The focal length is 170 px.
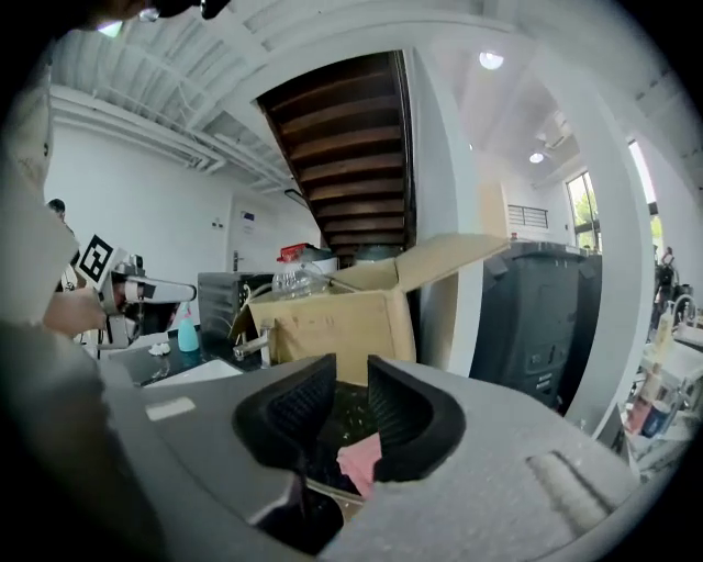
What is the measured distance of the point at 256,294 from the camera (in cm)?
79.9

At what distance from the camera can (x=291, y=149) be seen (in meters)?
1.45

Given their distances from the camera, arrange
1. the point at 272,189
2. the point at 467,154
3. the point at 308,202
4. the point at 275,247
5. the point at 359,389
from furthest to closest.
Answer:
the point at 275,247 > the point at 272,189 > the point at 308,202 > the point at 467,154 > the point at 359,389

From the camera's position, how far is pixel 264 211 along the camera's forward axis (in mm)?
2760

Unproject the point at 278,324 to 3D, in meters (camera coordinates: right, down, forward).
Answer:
(-0.240, 0.152, 0.500)

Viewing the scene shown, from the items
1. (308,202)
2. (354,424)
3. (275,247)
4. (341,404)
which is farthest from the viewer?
(275,247)

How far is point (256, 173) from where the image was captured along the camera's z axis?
6.889 feet

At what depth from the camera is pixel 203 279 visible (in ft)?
2.81

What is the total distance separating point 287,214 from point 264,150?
154.7cm

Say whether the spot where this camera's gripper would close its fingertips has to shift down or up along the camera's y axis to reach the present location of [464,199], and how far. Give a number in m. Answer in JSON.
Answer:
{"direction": "up", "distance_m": 0.338}

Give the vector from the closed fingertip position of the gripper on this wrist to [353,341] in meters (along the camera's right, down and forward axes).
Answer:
(0.008, 0.111, 0.297)

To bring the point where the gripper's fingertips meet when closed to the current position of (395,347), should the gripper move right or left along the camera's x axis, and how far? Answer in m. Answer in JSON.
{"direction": "right", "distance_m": 0.110}

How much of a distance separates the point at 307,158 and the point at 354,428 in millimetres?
2038

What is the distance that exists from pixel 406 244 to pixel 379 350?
81.74 inches

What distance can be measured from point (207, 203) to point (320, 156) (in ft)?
5.64

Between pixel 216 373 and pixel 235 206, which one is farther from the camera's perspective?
pixel 235 206

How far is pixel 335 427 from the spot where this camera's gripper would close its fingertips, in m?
0.33

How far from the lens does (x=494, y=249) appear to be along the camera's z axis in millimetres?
262

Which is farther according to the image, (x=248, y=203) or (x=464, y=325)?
(x=248, y=203)

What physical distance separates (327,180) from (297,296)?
1587 millimetres

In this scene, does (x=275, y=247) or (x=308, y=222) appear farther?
(x=308, y=222)

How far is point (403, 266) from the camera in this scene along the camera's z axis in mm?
523

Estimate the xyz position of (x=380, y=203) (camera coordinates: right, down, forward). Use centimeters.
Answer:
(33.7, -88.7, 188.2)

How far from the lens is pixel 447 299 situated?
65.0 cm

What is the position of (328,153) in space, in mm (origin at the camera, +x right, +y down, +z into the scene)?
(-234, -1235, 1414)

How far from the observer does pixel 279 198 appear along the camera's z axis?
3.04 metres

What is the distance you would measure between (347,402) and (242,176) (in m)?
3.25
